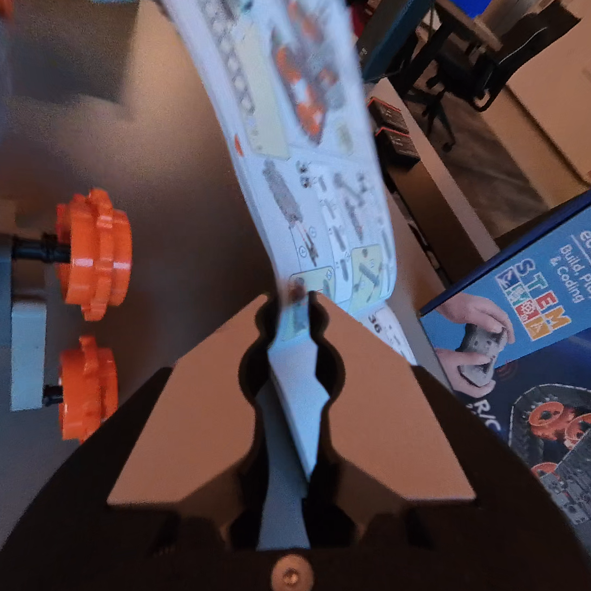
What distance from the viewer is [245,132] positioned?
15.1 centimetres

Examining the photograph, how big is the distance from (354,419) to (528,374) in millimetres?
198

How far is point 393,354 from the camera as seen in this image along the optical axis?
9.8cm

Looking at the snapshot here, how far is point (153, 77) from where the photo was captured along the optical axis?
0.926 ft

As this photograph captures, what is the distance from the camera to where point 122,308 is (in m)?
0.17

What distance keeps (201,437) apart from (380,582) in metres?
0.04

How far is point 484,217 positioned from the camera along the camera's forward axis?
105.11 inches

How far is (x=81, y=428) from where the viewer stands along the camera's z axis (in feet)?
0.37

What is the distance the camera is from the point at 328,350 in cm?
10.1

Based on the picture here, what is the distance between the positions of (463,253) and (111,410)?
390 mm

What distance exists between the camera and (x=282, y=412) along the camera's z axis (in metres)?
0.18

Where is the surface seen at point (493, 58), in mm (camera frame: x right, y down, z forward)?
(1285, -1515, 2482)

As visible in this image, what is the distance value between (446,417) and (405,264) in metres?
0.26

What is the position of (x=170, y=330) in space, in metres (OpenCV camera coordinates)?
(-0.061, 0.018, 0.176)

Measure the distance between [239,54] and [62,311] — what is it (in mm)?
131

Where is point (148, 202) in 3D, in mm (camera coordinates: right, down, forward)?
(-84, -52, 214)

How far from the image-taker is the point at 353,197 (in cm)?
19.1
